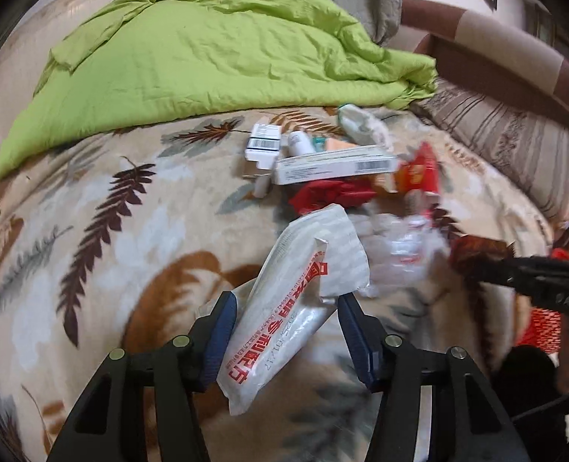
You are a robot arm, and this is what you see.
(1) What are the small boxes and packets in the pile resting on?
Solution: They're resting on the leaf-patterned fabric.
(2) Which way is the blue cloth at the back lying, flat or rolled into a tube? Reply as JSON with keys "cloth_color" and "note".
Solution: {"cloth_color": "bright green", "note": "The cloth at the back is green, not blue, and it is loosely draped rather than rolled into a tube."}
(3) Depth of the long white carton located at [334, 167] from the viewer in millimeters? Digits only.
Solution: 187
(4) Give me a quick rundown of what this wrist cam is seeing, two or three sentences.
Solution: A black gripper is holding a crumpled white wrapper with red markings over a cream fabric surface printed with brown and grey leaves. Behind it is a pile of small items, including a white box and some red and clear wrappers. A bright green cloth lies at the back, and part of another black gripper shows at the right edge.
